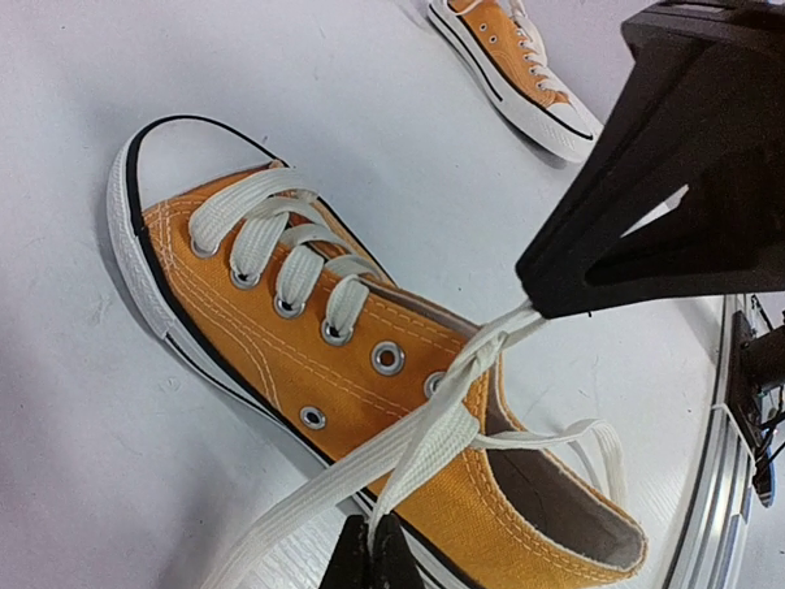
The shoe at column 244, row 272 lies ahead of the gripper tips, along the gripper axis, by 6 centimetres.
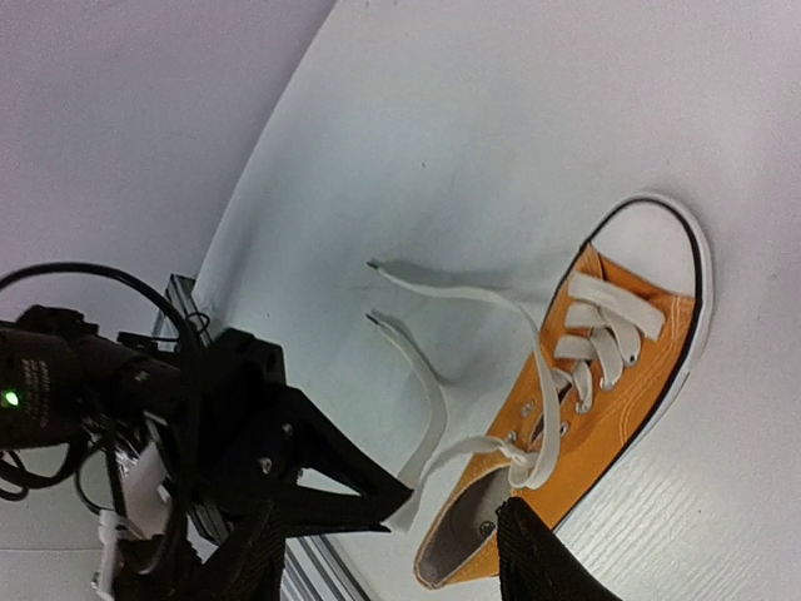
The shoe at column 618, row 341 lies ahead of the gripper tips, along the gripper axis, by 10 centimetres.
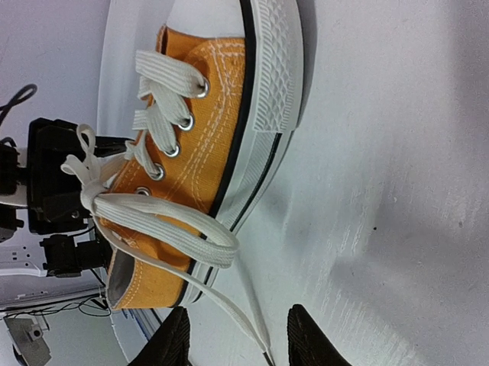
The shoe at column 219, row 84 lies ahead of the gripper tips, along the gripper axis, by 4 centimetres.
